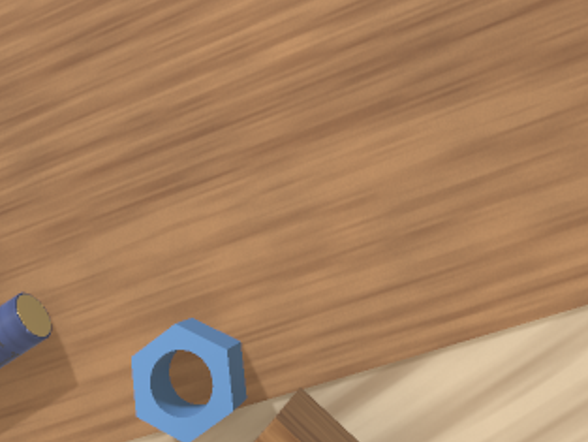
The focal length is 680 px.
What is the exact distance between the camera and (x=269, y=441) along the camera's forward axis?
0.183 metres

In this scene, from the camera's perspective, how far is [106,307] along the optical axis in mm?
236

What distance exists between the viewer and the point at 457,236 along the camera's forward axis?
0.706ft

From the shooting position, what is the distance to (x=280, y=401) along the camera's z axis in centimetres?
22.5

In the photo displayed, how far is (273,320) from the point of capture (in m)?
0.225

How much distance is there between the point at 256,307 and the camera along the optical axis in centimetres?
22.6

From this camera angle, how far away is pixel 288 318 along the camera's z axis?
22.4cm

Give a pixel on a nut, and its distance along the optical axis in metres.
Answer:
(162, 394), 0.221 metres

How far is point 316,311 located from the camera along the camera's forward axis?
0.730 feet
